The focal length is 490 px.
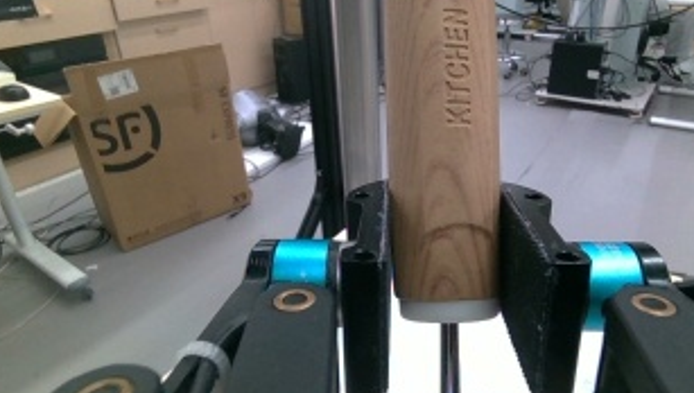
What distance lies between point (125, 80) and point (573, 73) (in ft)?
8.496

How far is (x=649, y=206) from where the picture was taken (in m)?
1.933

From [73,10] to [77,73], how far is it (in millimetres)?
935

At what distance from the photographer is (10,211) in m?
1.688

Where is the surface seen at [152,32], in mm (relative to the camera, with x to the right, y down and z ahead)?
(-966, -822, 2549)

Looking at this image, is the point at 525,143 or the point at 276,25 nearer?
the point at 525,143

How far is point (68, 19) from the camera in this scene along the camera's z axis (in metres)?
2.248

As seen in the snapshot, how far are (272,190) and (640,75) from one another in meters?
2.959

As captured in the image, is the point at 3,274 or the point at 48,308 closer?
the point at 48,308

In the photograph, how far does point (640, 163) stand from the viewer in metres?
2.311

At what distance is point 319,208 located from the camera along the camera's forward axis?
1.479m

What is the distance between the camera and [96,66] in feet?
5.109

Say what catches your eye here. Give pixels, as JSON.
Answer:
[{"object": "handle", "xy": [441, 123]}]

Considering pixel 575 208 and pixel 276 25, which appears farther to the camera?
pixel 276 25

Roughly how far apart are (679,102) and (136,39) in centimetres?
334.5

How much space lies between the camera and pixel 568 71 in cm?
302.3

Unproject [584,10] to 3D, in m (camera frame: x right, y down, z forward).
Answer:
(1.640, -1.290, 3.233)

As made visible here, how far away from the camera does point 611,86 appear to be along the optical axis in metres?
3.110
